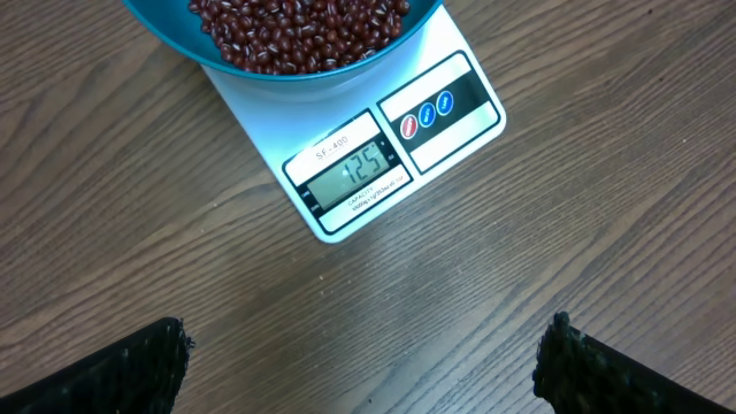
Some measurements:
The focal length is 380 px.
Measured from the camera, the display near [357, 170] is twenty-five centimetres away.
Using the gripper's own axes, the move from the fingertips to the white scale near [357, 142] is one centimetre left, zero centimetres up and seventeen centimetres forward.
